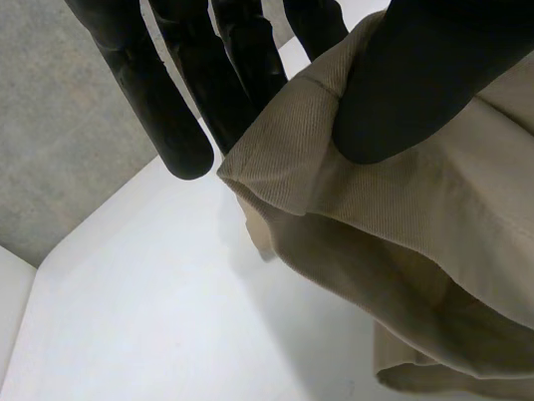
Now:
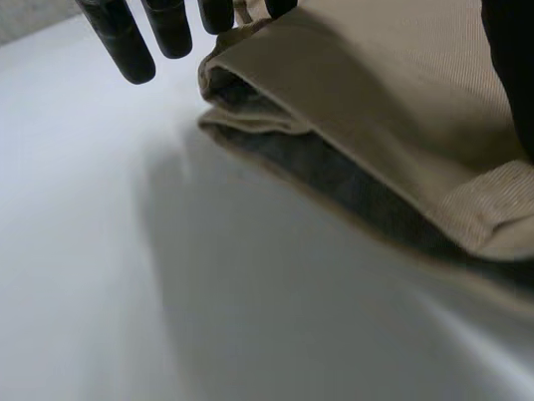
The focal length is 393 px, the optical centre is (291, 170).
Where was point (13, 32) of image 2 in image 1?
[142, 159]
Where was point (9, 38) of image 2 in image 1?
[140, 165]
